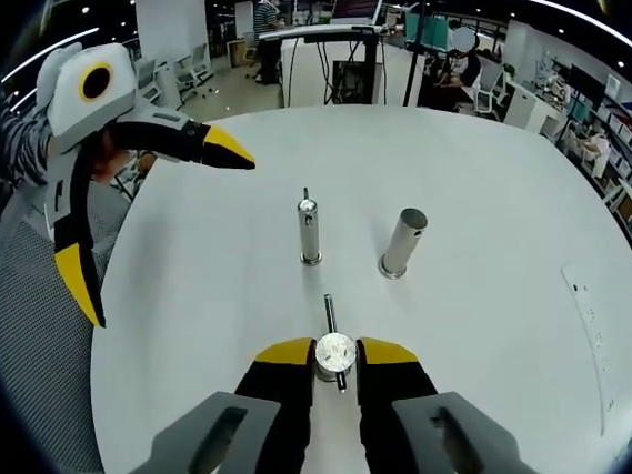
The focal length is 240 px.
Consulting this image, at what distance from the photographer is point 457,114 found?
459 mm

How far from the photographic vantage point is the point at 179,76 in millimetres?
2366

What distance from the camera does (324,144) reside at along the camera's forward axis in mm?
328

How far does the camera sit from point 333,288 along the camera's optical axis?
190 mm

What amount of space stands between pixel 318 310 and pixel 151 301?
0.16 m

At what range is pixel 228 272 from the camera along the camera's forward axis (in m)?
0.20

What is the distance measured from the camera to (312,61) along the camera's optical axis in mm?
1448

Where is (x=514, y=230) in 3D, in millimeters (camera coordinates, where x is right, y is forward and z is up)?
(258, 225, 8)

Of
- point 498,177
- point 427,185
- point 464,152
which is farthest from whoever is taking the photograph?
point 464,152

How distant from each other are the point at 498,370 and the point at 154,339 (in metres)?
0.30

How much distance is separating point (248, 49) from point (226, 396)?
4660 millimetres

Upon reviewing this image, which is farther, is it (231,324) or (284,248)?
(284,248)

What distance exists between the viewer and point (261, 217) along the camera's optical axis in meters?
0.24

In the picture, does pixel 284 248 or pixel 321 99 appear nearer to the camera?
pixel 284 248

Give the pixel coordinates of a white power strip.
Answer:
[582,296]

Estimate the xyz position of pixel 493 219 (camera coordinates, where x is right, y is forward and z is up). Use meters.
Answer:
(0.226, 0.237, 0.022)

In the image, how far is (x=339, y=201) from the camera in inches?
9.94

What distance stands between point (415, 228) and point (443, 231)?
0.11 metres
